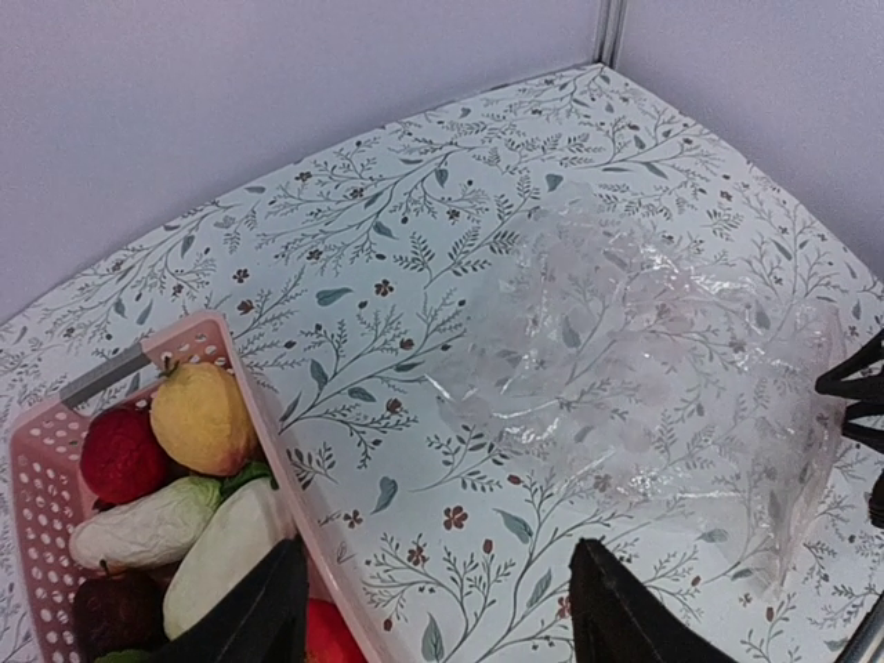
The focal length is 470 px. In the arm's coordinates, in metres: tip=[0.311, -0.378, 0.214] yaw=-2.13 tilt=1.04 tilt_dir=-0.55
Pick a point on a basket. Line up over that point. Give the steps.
Basket: pixel (53, 500)
Going straight down, the gripper lands at: (447, 591)
Gap right in the picture: about -0.299 m
Gap up in the picture: about 0.027 m
Picture right, in the arm's axes = (cos(yaw), sin(yaw)) = (cos(-2.13), sin(-2.13)) = (-0.531, -0.848)
Picture up, in the arm's axes = (-sin(yaw), cos(yaw)) = (0.848, -0.531)
Move = gap right * picture right + gap up * picture up = -0.299 * (-0.531, -0.848) + 0.027 * (0.848, -0.531) = (0.182, 0.239) m
Target = tip + move = (0.311, -0.378) + (0.182, 0.239) = (0.493, -0.139) m
Length of the move = sqrt(0.182^2 + 0.239^2) = 0.300 m
Already lined up (within 0.02 m)? 0.300 >= 0.02, so no
